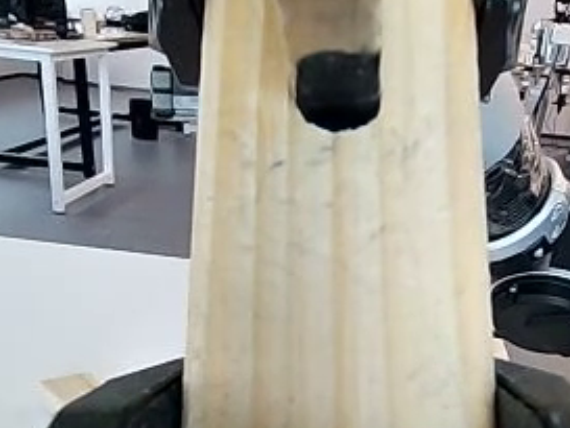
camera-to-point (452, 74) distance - 9 cm
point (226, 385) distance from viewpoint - 8 cm
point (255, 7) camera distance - 10 cm
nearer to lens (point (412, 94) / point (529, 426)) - point (529, 426)
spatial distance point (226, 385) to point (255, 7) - 5 cm
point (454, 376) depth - 8 cm
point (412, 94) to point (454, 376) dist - 4 cm
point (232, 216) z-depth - 9 cm
